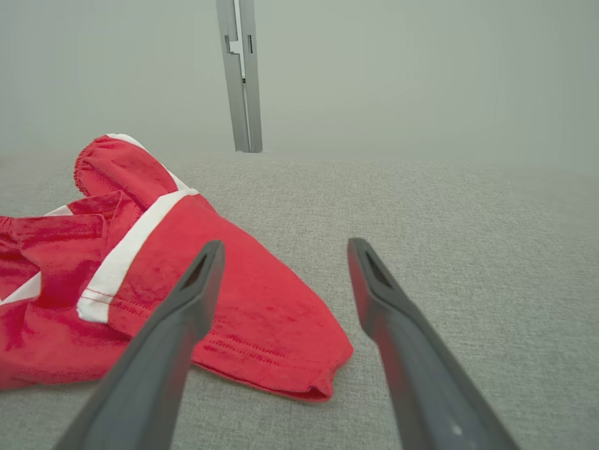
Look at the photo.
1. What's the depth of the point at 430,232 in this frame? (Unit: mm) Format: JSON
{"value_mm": 288}
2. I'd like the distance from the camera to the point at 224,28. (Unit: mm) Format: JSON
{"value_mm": 643}
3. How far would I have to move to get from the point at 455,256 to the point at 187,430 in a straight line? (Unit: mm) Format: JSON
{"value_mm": 229}
